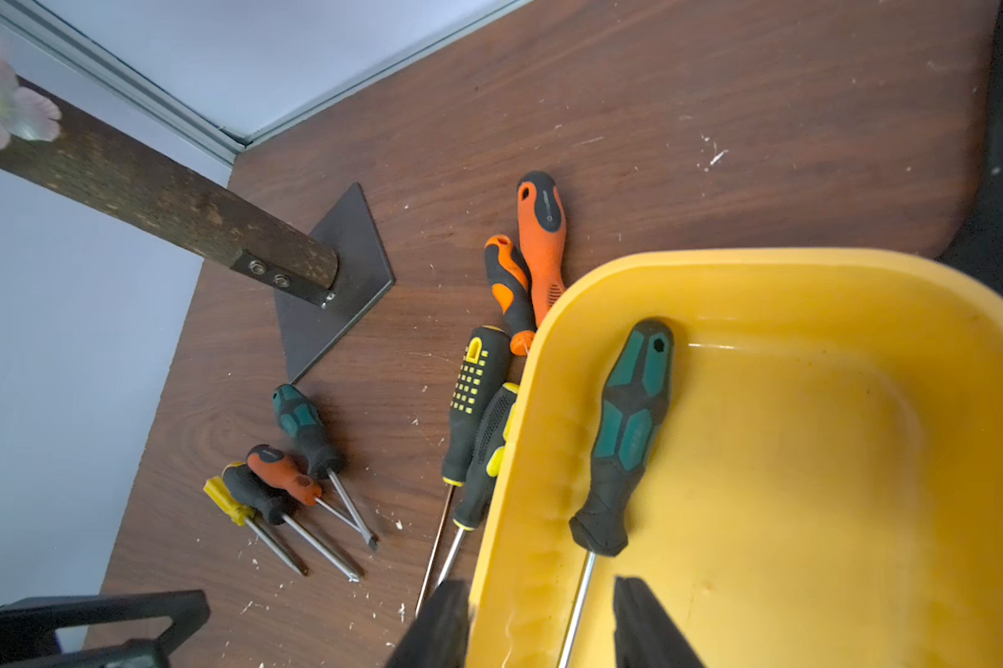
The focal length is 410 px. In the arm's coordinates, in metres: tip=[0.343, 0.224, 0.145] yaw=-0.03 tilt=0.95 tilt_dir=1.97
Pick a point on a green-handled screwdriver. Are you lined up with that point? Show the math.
Green-handled screwdriver: at (631, 438)
Spot straight below the gripper: (663, 574)
Offset right in the picture ~ -0.003 m
Offset up in the picture ~ 0.054 m
Picture right, in the arm's axes = (cos(yaw), sin(yaw)) = (cos(-0.03), sin(-0.03)) = (1.000, -0.030)
Picture up, in the arm's axes = (-sin(yaw), cos(yaw)) = (0.030, 1.000)
Move = offset right * picture right + offset up * picture up = -0.003 * (1.000, -0.030) + 0.054 * (0.030, 1.000) = (-0.001, 0.054) m
Goal = tip + move = (0.343, 0.224) + (-0.001, 0.054) = (0.342, 0.278) m
Distance to move = sqrt((-0.001)**2 + 0.054**2) = 0.054 m
Lined up (within 0.02 m)? 0.054 >= 0.02, so no
